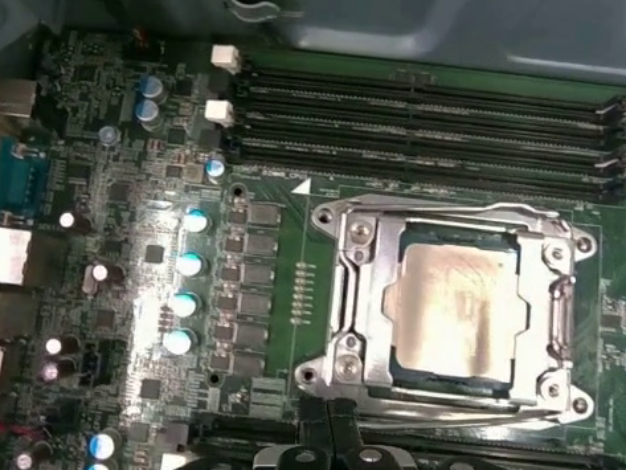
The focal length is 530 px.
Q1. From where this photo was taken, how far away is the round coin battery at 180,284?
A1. No round coin battery visible

